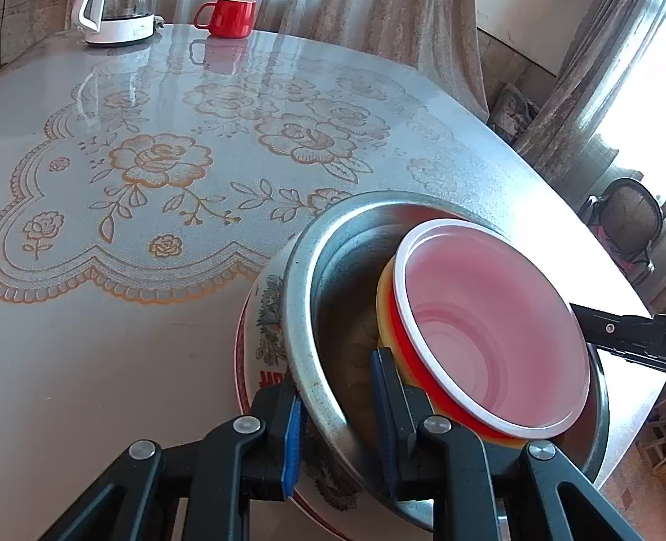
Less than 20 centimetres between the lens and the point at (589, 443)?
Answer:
Yes.
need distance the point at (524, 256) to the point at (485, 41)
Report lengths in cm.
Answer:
Around 269.0 centimetres.
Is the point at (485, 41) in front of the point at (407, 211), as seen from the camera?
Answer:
No.
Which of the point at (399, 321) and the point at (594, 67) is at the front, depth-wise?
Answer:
The point at (399, 321).
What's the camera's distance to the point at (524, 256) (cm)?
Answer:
Around 17.5 centimetres.
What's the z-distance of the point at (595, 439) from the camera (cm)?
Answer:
Around 11.1 centimetres.
